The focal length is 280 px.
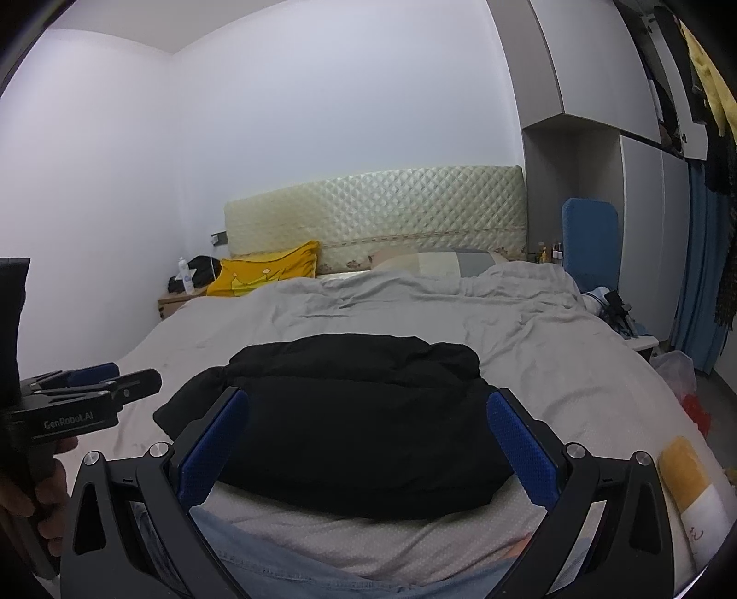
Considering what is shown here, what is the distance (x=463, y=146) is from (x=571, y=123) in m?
0.637

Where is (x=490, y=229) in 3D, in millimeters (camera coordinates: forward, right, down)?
(1365, 660, -407)

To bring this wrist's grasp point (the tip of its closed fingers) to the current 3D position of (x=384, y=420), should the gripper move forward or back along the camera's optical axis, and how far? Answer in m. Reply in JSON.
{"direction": "forward", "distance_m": 0.180}

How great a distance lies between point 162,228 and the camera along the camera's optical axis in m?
1.485

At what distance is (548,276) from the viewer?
3.145 feet

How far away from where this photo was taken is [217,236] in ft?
5.517

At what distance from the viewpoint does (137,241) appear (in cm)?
126.6

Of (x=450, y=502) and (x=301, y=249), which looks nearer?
(x=450, y=502)

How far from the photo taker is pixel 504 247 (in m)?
1.394

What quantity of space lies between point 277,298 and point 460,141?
126.4 centimetres

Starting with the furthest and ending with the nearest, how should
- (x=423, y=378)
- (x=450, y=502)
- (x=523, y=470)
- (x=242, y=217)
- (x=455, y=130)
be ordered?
1. (x=242, y=217)
2. (x=455, y=130)
3. (x=423, y=378)
4. (x=450, y=502)
5. (x=523, y=470)

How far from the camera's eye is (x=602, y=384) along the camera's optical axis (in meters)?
0.425

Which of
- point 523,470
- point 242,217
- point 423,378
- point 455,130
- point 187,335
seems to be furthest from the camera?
point 242,217

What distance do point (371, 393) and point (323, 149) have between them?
1.485 m

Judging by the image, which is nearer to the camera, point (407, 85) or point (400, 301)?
point (400, 301)

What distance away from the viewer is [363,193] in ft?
4.641

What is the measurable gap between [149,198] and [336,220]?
51.12 inches

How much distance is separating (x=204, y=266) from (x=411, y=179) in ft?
4.630

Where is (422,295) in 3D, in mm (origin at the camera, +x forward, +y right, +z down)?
(969, 191, -36)

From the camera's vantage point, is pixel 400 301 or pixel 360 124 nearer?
pixel 400 301

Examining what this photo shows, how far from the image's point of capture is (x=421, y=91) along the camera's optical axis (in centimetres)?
122.0

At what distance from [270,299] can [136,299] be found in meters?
1.055

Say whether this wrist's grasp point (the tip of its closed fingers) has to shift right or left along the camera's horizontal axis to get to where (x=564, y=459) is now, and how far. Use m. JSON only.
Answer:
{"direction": "right", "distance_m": 0.057}

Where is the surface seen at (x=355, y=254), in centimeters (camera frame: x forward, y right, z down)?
(150.9, -6.9, -28.0)

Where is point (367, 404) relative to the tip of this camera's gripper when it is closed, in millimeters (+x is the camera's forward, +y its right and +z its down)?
(201, -1, 86)

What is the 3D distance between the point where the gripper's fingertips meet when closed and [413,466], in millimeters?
199

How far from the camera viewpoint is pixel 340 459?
27.4 cm
